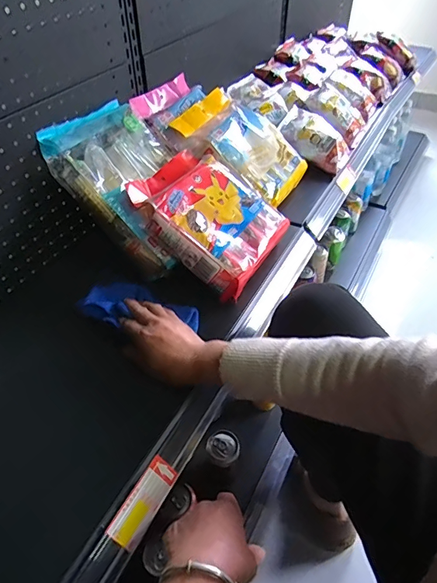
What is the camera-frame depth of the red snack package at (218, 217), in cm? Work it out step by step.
Edge pixels: (127, 183), (246, 284)
Actual size across the view ≈ 25.2 cm
Size in the image = √((246 − 127)² + (284 − 183)²) = 156 px
Focal length ≈ 430 px
Depth = focal length × actual size / size in the image = 430 × 25.2 / 156 = 69.5 cm
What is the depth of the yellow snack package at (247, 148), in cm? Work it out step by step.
Edge pixels: (185, 110), (297, 185)
Actual size across the view ≈ 26.1 cm
Size in the image = √((297 − 185)² + (185 − 110)²) = 135 px
Depth = focal length × actual size / size in the image = 430 × 26.1 / 135 = 83.1 cm
